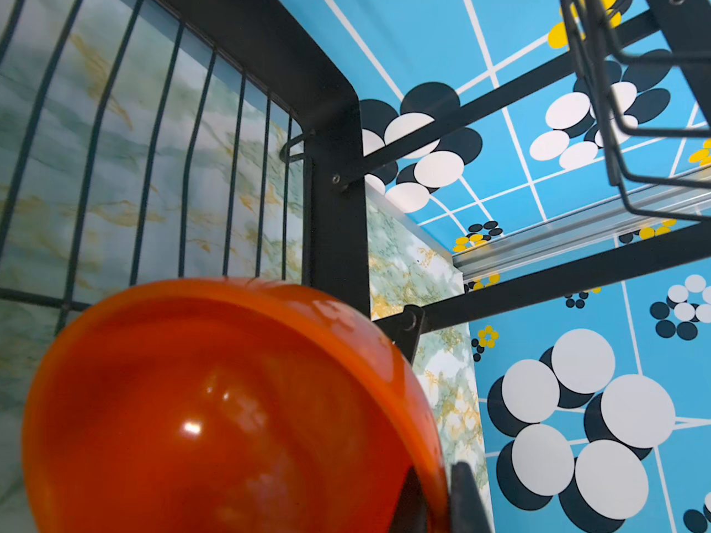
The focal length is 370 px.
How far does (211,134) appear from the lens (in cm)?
24.0

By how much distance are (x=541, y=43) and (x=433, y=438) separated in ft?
1.002

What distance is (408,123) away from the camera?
0.347m

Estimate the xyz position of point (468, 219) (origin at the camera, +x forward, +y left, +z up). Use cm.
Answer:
(47.5, -15.3, 5.8)

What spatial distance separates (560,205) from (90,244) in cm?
46.0

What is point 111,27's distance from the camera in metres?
0.209

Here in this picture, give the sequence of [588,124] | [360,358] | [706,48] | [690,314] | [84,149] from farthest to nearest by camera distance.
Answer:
[690,314] > [588,124] > [84,149] > [706,48] > [360,358]

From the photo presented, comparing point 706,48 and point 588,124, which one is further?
point 588,124

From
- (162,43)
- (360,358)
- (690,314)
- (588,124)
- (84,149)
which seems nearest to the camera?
(360,358)

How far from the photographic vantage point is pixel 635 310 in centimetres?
39.5

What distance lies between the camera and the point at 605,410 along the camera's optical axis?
0.385 metres

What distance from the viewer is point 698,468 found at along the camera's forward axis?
0.316 meters

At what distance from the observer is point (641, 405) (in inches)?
14.29

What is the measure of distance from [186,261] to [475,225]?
0.375 metres

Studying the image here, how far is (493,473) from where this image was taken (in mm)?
448

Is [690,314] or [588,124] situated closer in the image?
[588,124]

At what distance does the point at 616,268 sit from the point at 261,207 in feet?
0.665

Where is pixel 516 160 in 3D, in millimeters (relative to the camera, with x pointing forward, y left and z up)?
(381, -177, 108)

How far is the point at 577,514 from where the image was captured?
375 millimetres

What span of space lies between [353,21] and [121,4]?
0.445ft

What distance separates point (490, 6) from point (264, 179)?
0.640 ft

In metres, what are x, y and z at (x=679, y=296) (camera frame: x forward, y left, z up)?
(0.369, -0.376, -0.033)

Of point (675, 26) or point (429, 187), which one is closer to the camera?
point (675, 26)
